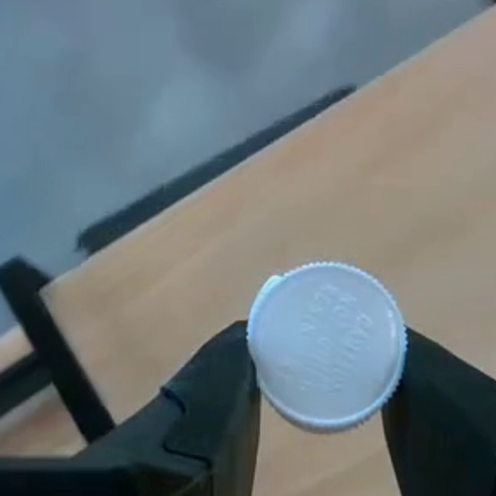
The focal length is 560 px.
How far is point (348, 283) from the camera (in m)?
0.096
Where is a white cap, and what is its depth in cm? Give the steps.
Position in the image: (326, 322)
Opposite edges: (308, 266), (350, 426)
Size in pixels = sqrt((350 - 308)**2 + (426 - 266)**2) = 165 px
Real size ~ 2.7 cm
Depth = focal length * real size / size in pixels = 560 * 2.7 / 165 = 9.2 cm
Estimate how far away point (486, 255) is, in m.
0.226
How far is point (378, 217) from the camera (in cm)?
23.0
